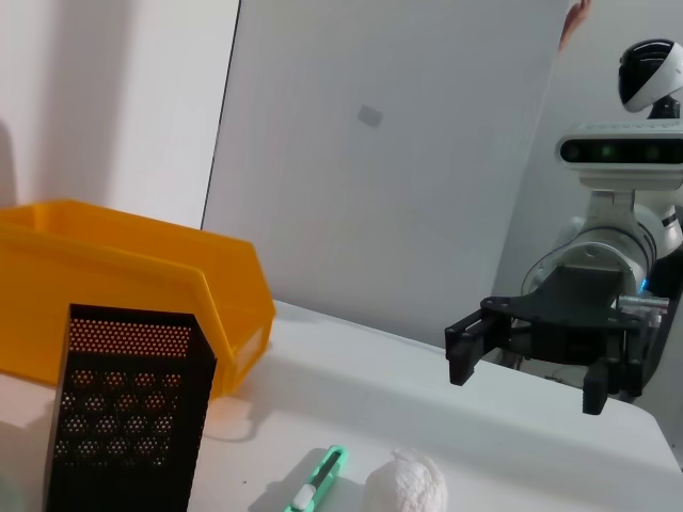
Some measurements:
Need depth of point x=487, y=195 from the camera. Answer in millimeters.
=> 797 mm
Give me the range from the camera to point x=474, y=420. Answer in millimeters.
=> 603 mm
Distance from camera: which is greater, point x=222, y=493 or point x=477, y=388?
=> point x=477, y=388
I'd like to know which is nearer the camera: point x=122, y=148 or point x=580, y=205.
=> point x=122, y=148
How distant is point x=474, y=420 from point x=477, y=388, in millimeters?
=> 88 mm
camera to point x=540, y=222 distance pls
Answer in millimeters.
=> 2194 mm
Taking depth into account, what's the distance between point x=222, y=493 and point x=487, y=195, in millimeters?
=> 516 mm
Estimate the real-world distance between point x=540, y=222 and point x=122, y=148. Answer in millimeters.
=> 1778 mm
